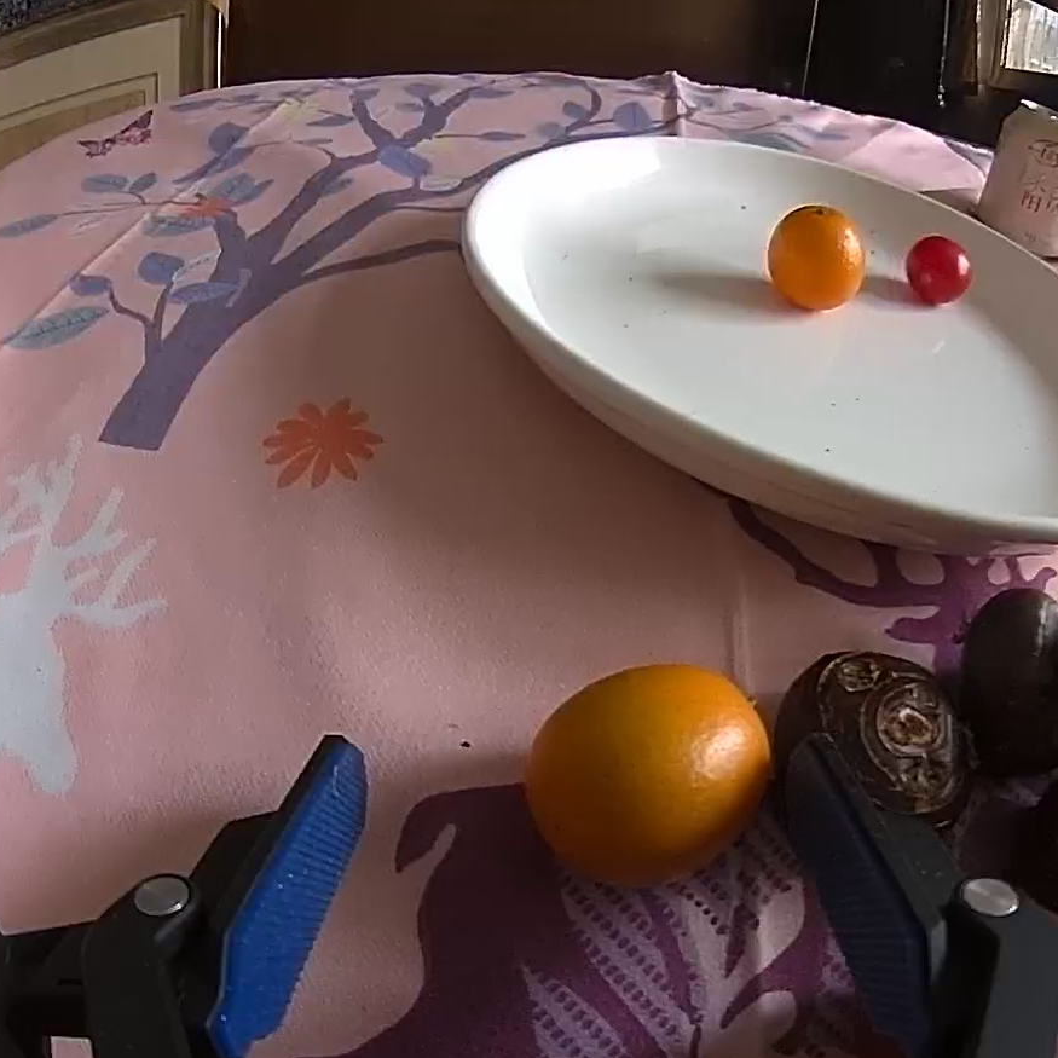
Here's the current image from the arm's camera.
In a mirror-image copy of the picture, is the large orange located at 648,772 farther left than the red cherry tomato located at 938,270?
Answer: no
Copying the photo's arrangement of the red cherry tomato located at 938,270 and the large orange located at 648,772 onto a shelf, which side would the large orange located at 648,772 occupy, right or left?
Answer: left
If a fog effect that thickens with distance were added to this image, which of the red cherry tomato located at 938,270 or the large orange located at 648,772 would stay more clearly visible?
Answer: the large orange
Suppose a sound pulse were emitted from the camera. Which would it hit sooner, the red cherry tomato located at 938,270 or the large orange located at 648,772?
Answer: the large orange
